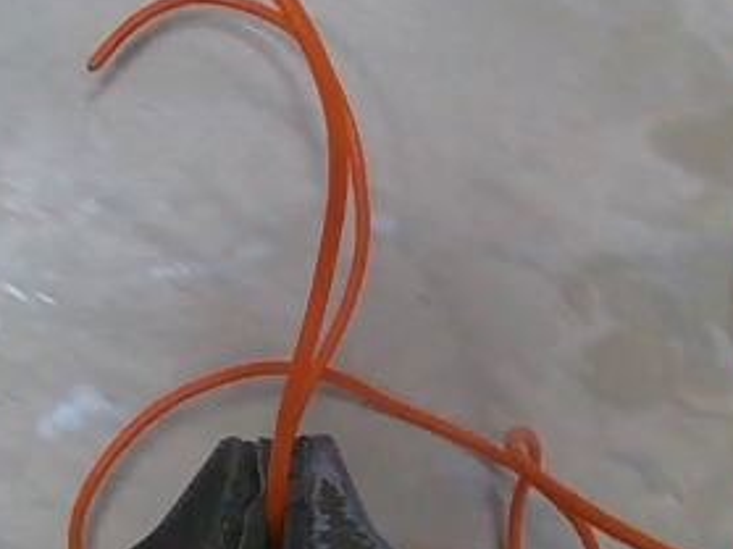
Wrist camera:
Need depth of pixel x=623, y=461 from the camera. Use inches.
6.9 inches
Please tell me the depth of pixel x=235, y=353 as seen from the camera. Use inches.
6.5 inches
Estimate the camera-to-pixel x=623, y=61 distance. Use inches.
7.0 inches
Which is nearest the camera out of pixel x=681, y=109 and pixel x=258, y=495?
pixel x=258, y=495
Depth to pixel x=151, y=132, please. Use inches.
6.5 inches
